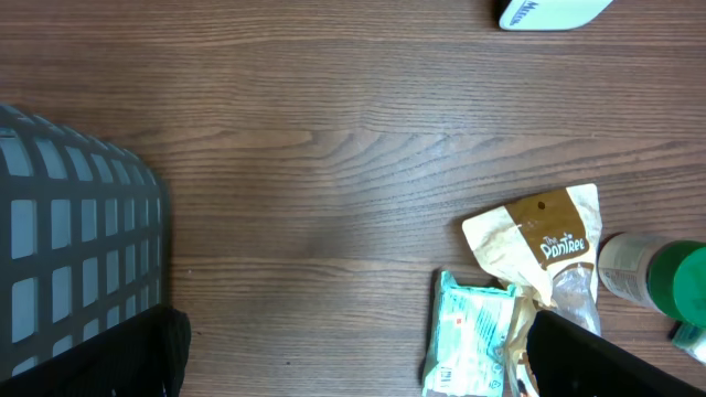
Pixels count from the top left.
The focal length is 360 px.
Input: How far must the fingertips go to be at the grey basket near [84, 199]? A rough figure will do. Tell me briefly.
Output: About 184 millimeters straight-line.
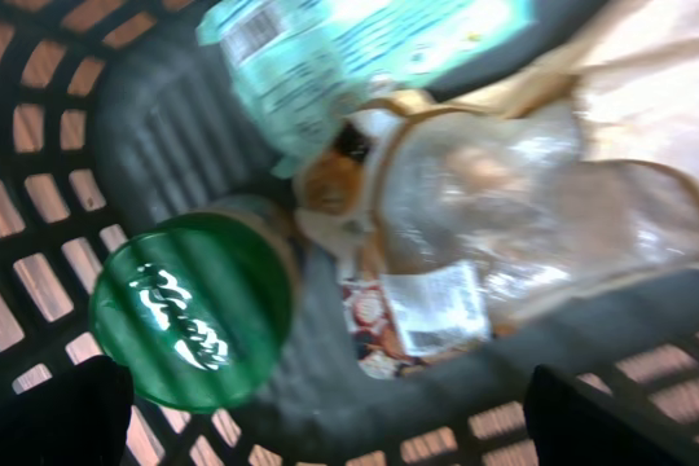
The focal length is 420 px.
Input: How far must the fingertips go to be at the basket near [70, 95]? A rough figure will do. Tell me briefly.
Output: About 167 millimeters straight-line.
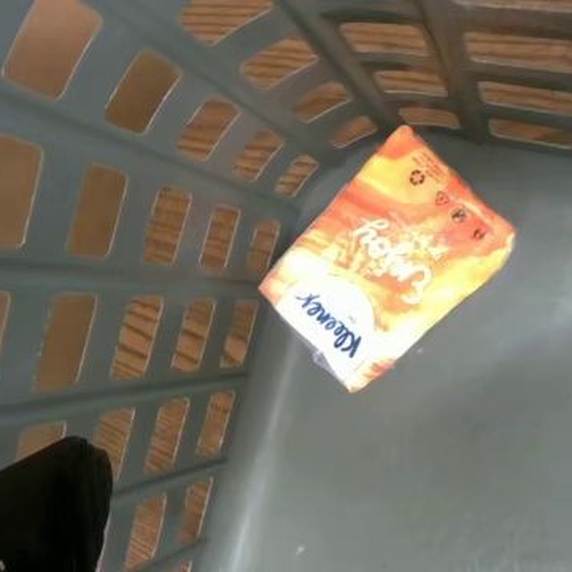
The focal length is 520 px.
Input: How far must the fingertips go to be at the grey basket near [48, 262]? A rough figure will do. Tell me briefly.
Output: About 85 millimeters straight-line.
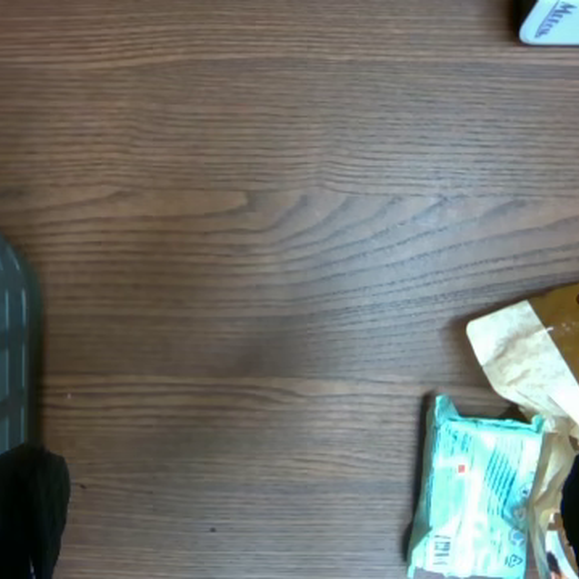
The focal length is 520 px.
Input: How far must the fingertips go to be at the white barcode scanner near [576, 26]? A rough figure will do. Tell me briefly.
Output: About 343 millimeters straight-line.
